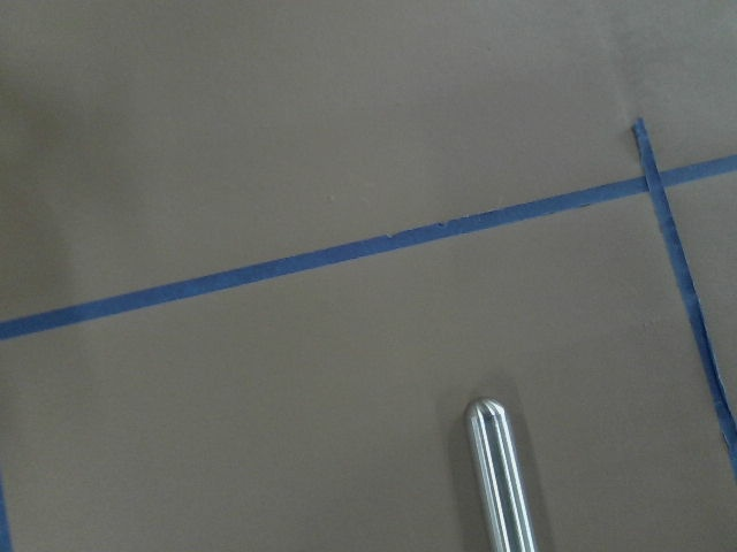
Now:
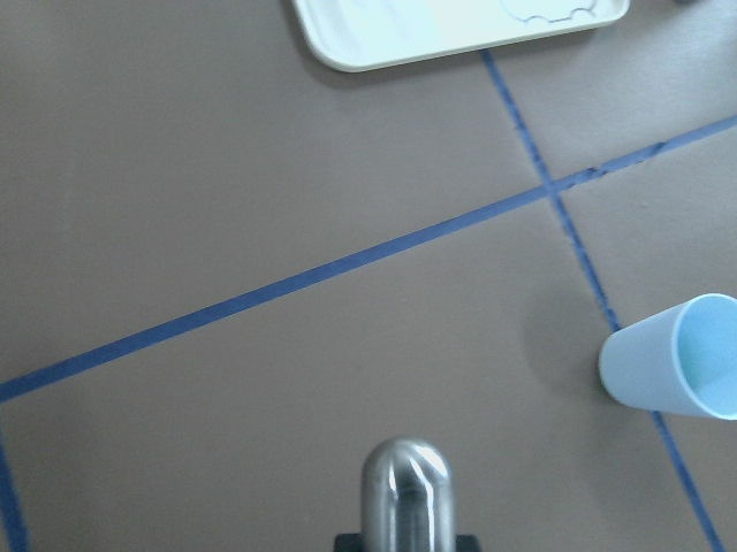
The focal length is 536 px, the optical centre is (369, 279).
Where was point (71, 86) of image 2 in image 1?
out of view
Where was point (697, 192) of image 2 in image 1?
out of view
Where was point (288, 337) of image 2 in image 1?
out of view
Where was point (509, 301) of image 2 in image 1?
out of view
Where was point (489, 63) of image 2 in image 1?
out of view
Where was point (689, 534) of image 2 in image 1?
out of view
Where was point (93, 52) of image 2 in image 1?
out of view
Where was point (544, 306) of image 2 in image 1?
out of view
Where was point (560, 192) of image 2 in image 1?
out of view
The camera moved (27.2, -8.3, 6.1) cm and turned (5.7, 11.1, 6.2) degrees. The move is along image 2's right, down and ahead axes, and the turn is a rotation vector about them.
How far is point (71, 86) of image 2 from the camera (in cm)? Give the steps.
Same point in image 1: out of view, so can't triangulate
Estimated depth ≈ 33.0 cm
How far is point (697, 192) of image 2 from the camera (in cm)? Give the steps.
Same point in image 1: out of view, so can't triangulate
Estimated depth ≈ 44.2 cm
